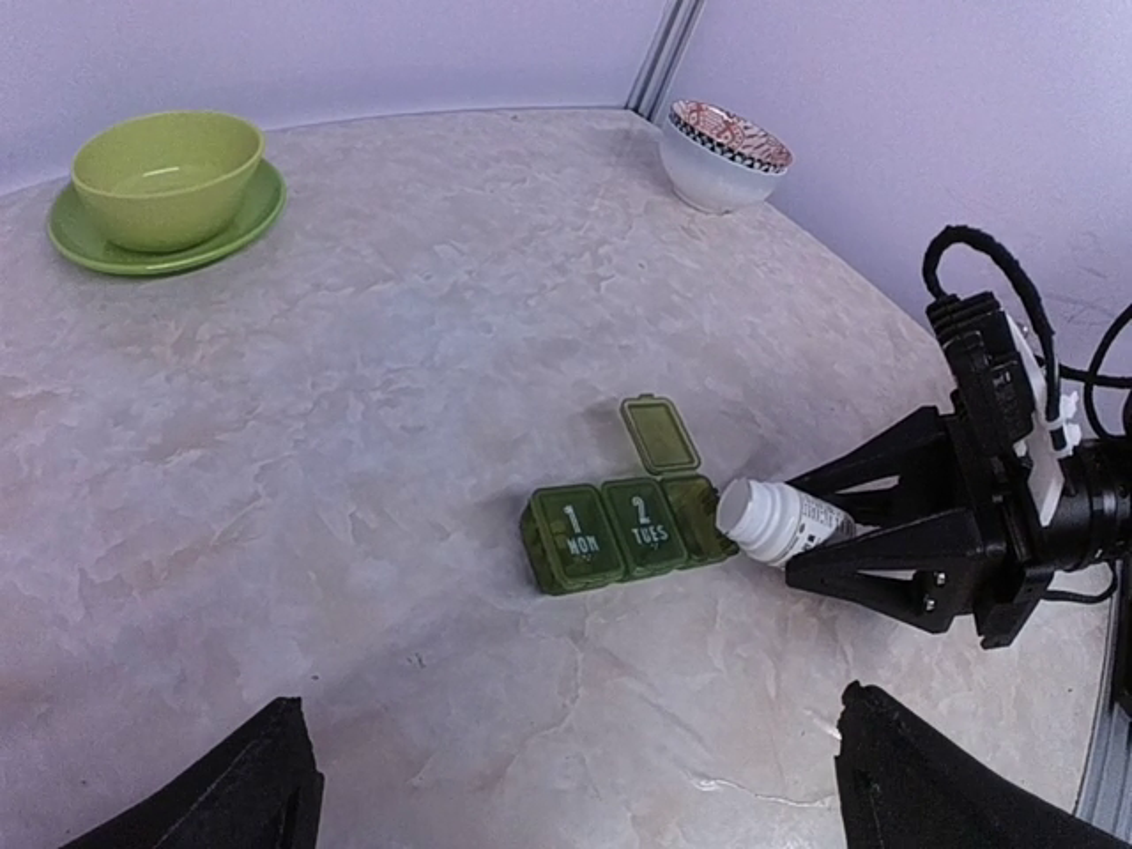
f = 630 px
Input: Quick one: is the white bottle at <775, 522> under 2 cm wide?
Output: nope
